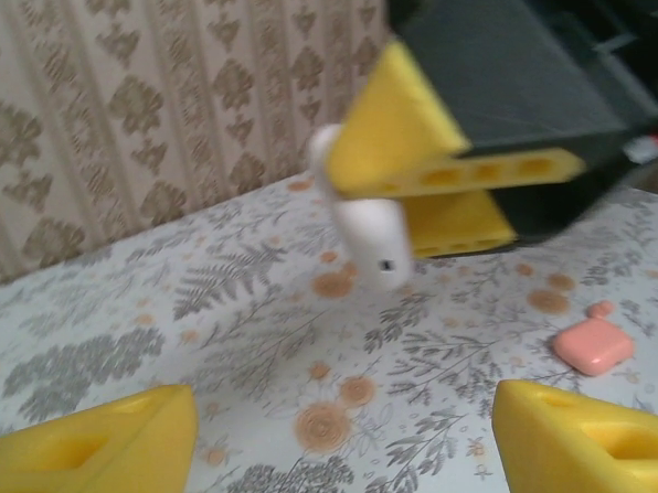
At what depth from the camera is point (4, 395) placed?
1.178 feet

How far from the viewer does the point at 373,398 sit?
1.111 ft

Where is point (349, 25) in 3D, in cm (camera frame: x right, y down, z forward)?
(3.5, -37.4, 72.2)

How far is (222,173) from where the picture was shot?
652mm

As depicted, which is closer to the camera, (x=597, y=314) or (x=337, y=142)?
(x=337, y=142)

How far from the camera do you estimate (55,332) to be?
1.382 feet

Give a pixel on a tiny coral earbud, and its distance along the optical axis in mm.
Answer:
(601, 309), 395 mm

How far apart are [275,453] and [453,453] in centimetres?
12.5

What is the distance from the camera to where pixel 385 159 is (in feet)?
0.355

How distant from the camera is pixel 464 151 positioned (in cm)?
9.8

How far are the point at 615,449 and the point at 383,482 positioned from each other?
0.815ft

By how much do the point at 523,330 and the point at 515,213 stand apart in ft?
0.878

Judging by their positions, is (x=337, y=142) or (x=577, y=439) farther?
(x=337, y=142)

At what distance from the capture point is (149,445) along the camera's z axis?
7.2 centimetres

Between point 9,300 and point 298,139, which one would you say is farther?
point 298,139

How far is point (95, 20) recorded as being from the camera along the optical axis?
47.2cm

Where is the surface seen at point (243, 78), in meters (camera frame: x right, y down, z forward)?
(-0.124, -0.243, 0.621)

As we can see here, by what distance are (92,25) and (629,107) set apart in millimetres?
542
